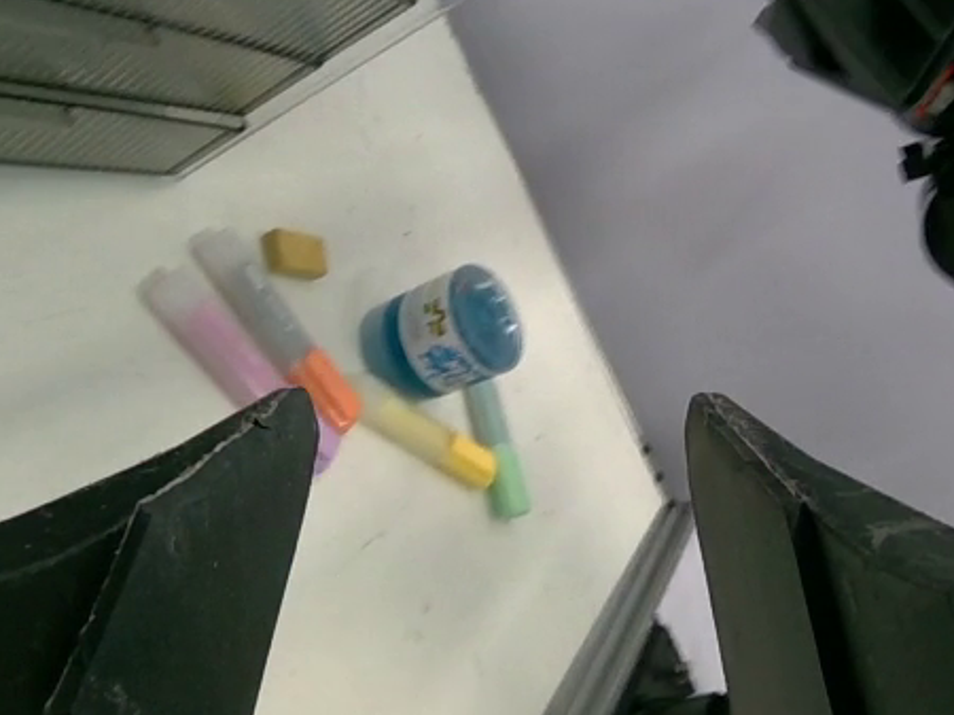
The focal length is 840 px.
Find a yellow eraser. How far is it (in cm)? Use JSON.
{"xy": [295, 253], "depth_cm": 43.8}
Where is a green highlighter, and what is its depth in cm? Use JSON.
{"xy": [507, 493], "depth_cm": 52.3}
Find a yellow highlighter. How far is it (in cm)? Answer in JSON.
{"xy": [389, 414], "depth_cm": 46.5}
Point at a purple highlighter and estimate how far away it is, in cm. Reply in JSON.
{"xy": [183, 302], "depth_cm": 37.1}
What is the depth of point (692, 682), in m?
0.660
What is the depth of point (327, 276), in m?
0.470
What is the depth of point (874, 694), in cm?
6.9
